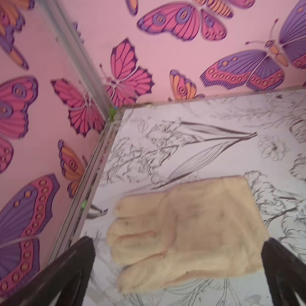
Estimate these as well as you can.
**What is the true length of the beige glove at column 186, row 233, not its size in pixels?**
0.240 meters.

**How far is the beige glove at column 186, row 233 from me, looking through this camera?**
0.264 meters.

